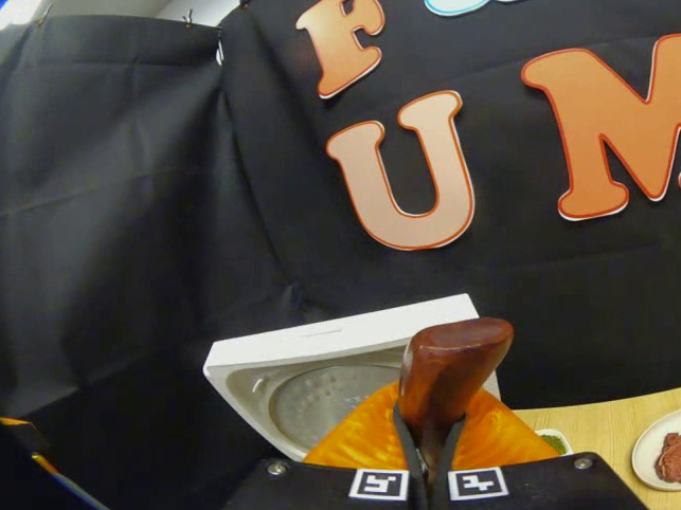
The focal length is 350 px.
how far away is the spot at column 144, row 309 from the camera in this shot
64.5 centimeters.
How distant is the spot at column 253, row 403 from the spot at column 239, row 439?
60.2 centimeters.
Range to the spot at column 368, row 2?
54.9 centimeters.
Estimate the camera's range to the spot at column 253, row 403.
26.4 centimeters.
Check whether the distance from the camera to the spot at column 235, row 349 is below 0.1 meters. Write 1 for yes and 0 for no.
0
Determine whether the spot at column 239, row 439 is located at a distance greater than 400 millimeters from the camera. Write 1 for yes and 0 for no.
1
